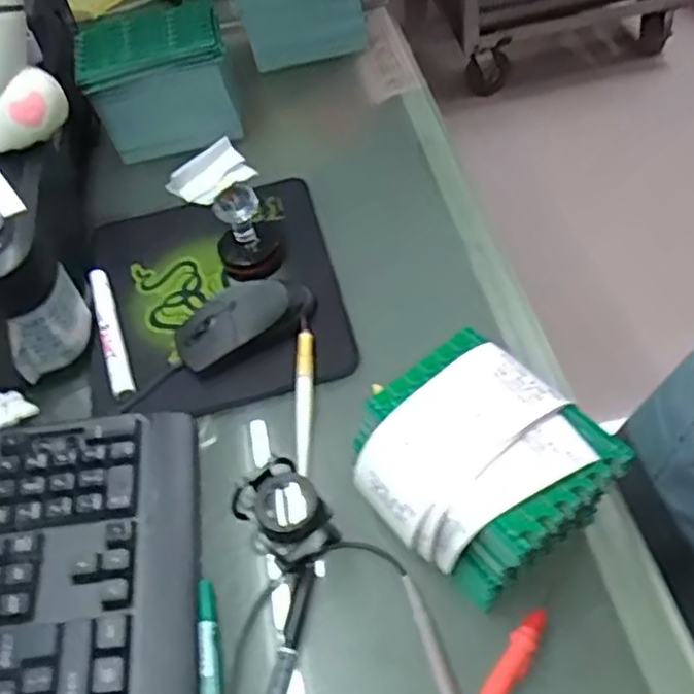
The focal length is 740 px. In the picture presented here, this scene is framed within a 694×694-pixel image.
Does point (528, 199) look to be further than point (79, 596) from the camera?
Yes

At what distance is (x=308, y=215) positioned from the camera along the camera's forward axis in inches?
27.07

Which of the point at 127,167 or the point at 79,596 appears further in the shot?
the point at 127,167

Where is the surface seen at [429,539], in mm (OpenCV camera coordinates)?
(48, 110, 423)

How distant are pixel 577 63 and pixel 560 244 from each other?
21.09 inches

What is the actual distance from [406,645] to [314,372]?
208 mm

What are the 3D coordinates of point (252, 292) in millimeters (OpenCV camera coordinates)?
(-73, -42, 572)

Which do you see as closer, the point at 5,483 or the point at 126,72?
the point at 5,483

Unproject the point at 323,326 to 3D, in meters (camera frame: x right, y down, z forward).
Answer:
(-0.018, -0.016, 0.587)

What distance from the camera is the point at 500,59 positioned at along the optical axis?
6.210ft

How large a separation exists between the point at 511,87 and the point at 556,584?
5.679 feet

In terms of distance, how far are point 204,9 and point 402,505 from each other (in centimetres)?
53.2

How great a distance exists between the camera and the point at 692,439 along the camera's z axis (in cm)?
55.8

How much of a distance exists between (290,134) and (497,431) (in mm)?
455

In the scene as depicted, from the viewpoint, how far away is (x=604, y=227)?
2044 mm

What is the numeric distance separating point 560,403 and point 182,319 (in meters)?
0.323

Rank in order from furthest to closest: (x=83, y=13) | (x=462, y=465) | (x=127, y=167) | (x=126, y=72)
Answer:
(x=83, y=13) > (x=127, y=167) > (x=126, y=72) > (x=462, y=465)

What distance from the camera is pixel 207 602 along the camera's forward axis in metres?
0.453

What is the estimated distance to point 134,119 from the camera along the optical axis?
2.375 feet

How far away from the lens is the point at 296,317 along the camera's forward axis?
22.77 inches

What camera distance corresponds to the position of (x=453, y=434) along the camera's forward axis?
0.421 m

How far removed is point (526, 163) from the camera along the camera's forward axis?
6.261ft

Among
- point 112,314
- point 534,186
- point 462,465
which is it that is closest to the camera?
point 462,465
